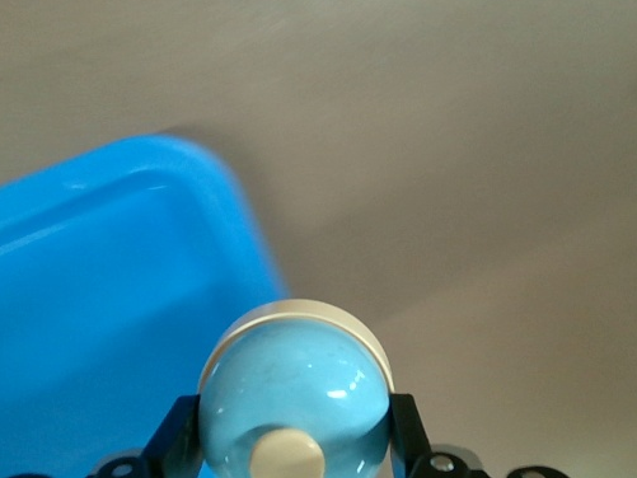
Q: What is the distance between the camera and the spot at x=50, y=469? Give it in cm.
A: The camera is 24.1 centimeters from the spot at x=50, y=469.
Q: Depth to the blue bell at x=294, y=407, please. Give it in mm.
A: Somewhere near 127 millimeters.
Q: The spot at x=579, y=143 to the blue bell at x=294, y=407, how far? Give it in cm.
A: Best guess: 25.2 centimeters.
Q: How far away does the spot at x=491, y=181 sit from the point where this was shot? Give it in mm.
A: The depth is 280 millimeters.
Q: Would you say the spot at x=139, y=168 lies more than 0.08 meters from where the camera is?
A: yes
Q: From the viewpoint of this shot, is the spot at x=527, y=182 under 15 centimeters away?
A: no
